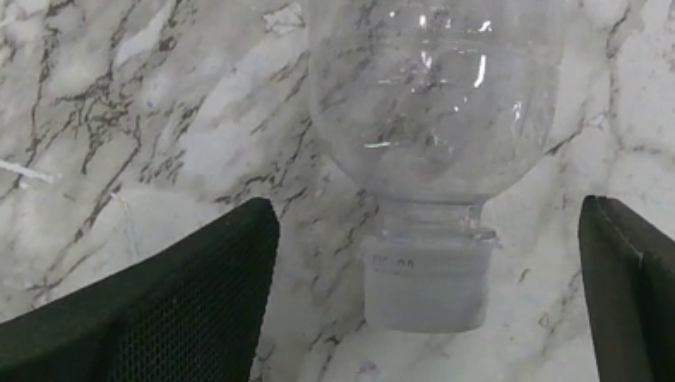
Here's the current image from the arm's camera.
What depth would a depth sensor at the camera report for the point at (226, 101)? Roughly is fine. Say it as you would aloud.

Two hundred seven millimetres.

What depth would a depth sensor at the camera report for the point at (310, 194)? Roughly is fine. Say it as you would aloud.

Two hundred ten millimetres.

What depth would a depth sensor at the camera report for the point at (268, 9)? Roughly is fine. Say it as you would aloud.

Two hundred ten millimetres.

